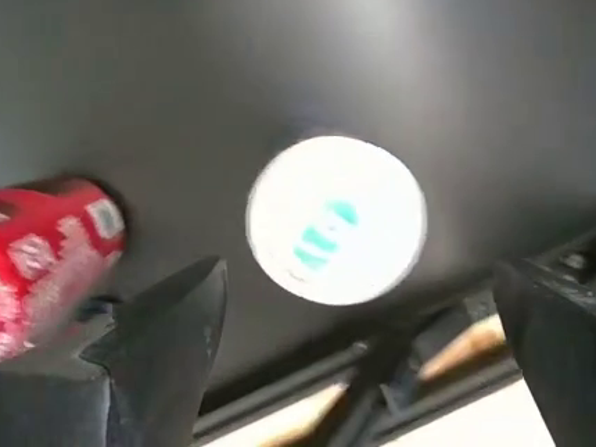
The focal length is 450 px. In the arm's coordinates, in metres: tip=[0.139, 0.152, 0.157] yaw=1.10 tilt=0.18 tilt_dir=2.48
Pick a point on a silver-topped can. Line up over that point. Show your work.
Silver-topped can: at (337, 220)
Where the gripper would land: (338, 209)
Error right in the picture: about 0.000 m
Error up in the picture: about -0.004 m
Picture right, in the arm's axes = (cos(yaw), sin(yaw)) = (cos(1.10), sin(1.10)) = (0.454, 0.891)
Picture up, in the arm's axes = (-sin(yaw), cos(yaw)) = (-0.891, 0.454)
Move = error right * picture right + error up * picture up = 0.000 * (0.454, 0.891) + (-0.004) * (-0.891, 0.454) = (0.004, -0.002) m
Goal = tip + move = (0.139, 0.152) + (0.004, -0.002) = (0.143, 0.150) m
Distance to move = sqrt(0.004^2 + (-0.002)^2) = 0.004 m
Already lined up (within 0.02 m)? 0.004 < 0.02, so yes
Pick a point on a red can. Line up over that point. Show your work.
Red can: at (0, 260)
Where the gripper would land: (338, 209)
Error right in the picture: about -0.126 m
Error up in the picture: about -0.013 m
Picture right, in the arm's axes = (cos(yaw), sin(yaw)) = (cos(1.10), sin(1.10)) = (0.454, 0.891)
Picture up, in the arm's axes = (-sin(yaw), cos(yaw)) = (-0.891, 0.454)
Move = error right * picture right + error up * picture up = -0.126 * (0.454, 0.891) + (-0.013) * (-0.891, 0.454) = (-0.046, -0.118) m
Goal = tip + move = (0.139, 0.152) + (-0.046, -0.118) = (0.093, 0.034) m
Distance to move = sqrt((-0.046)^2 + (-0.118)^2) = 0.127 m
Already lined up (within 0.02 m)? 0.127 >= 0.02, so no
